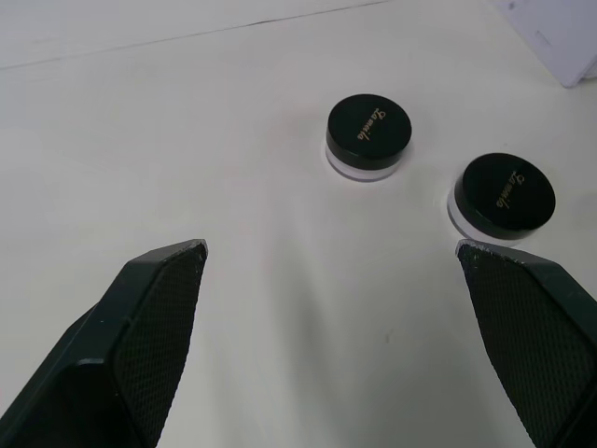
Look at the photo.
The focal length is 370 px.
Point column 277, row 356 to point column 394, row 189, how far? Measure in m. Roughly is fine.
Approximately 0.12 m.

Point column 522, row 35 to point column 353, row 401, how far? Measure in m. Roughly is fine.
Approximately 0.31 m.

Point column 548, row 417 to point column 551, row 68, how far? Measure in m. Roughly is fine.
Approximately 0.30 m.

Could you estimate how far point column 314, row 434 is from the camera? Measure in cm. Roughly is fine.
Approximately 17 cm.

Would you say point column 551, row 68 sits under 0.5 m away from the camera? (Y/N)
Y.

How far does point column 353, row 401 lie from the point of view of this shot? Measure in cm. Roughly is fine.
Approximately 17 cm.

